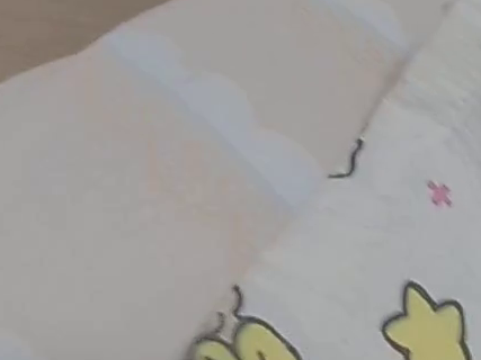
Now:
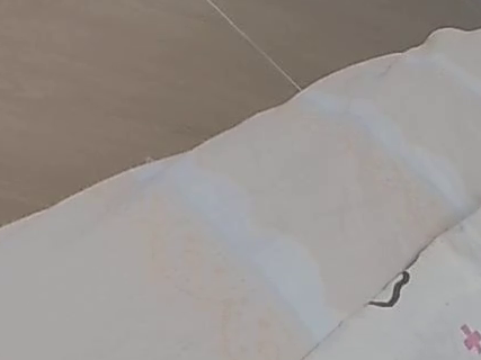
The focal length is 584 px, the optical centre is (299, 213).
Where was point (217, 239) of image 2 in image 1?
[152, 81]
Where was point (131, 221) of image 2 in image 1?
[71, 76]
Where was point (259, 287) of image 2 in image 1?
[191, 115]
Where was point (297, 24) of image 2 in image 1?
out of view
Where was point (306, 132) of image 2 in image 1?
out of view
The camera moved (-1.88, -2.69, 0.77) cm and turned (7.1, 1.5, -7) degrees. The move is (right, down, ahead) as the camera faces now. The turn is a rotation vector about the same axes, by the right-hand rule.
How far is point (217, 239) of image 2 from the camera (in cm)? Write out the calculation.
Match in image 1: (152, 81)
Lens distortion: small
With the camera's turn undone = (152, 81) rotated by (-7.1, -1.5, 7) degrees = (152, 137)
Disparity in y = 137 − 239 = -102 px
Pixels from centre = 137 − 213 = -76 px
Depth = (focal length × move down − pixels from centre × move ahead) ÷ disparity = (584 × (-2.69) − (-76) × 0.77) ÷ (-102) = (-1570.96 − (-58.52)) ÷ (-102) = -1512.44 ÷ (-102) = 14.8 cm
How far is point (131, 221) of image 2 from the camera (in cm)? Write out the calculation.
Match in image 1: (71, 76)
Lens distortion: too large to triangulate
Depth by eye ≈ 13.9 cm
